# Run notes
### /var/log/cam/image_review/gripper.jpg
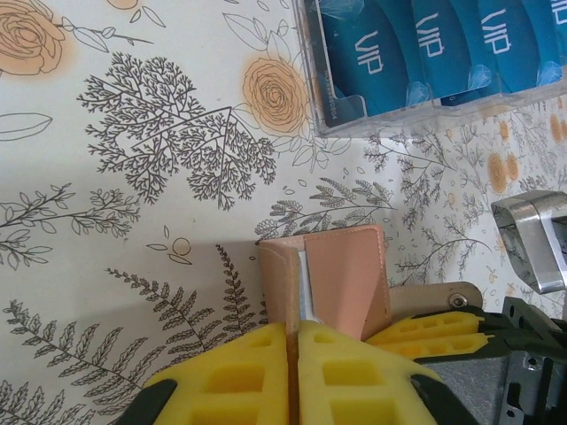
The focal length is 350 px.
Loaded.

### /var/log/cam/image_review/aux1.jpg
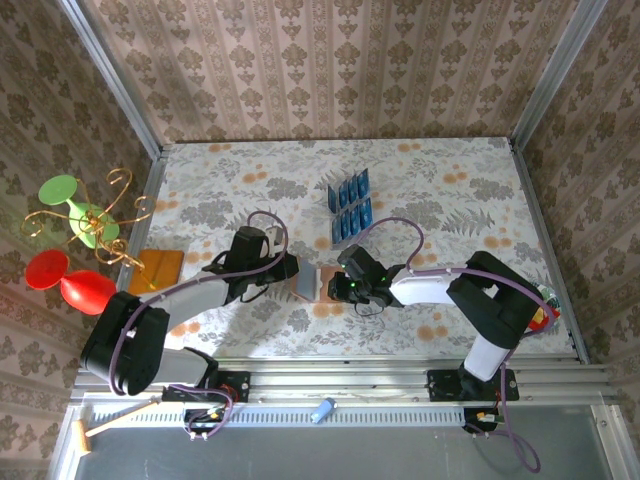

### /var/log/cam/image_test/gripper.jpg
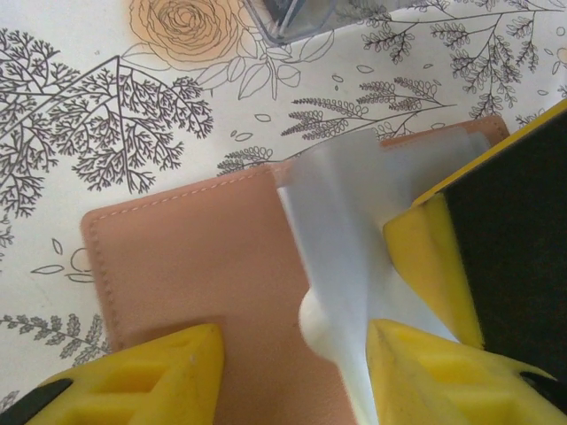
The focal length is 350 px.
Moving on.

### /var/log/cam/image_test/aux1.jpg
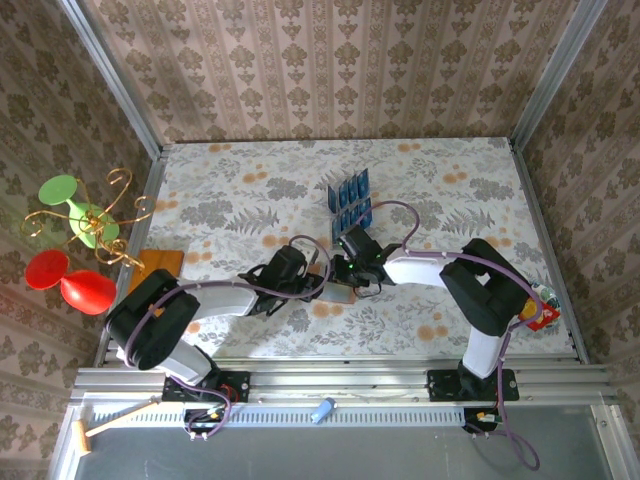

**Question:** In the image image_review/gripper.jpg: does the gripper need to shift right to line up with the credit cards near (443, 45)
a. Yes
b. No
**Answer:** a

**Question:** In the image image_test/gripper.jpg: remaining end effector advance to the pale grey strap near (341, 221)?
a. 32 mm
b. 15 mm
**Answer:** a

